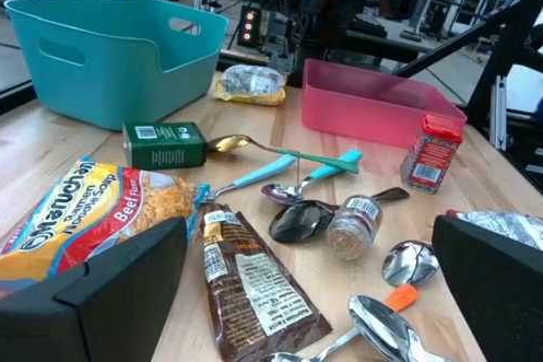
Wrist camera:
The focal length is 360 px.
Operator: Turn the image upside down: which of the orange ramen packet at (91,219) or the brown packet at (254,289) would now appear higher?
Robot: the brown packet
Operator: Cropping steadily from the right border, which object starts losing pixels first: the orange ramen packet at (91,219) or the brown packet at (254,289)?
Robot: the brown packet
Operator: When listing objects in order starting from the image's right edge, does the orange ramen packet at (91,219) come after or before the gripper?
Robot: after
